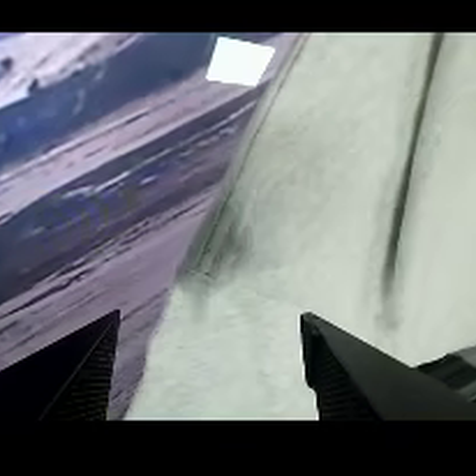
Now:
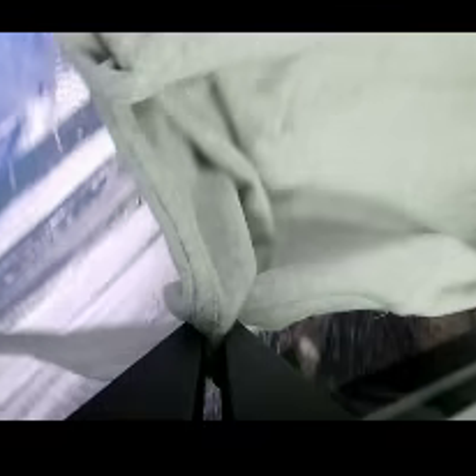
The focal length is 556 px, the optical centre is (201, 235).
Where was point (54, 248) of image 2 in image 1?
[197, 169]
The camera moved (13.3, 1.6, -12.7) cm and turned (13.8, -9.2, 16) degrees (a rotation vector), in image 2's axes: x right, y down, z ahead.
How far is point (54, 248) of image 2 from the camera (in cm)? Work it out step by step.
Same point in image 1: (197, 169)
Lens distortion: small
With the camera's turn undone = (197, 169) rotated by (-13.8, 9.2, -16) degrees = (287, 293)
Disparity in x = 287 − 54 = 233 px
Pixels from centre = 287 − 201 = 86 px
Depth = (focal length × move right − pixels from centre × move ahead) / disparity = (556 × 13.3 − 86 × (-12.7)) / 233 = (7394.8 − (-1092.2)) / 233 = 8487 / 233 = 36.4 cm
